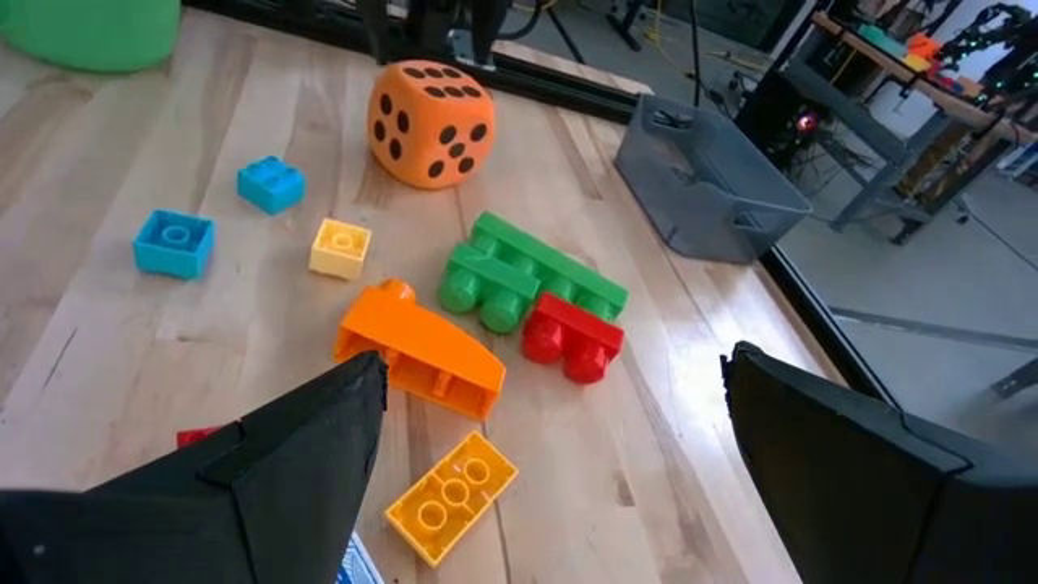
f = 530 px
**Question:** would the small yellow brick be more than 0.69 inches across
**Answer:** Yes.

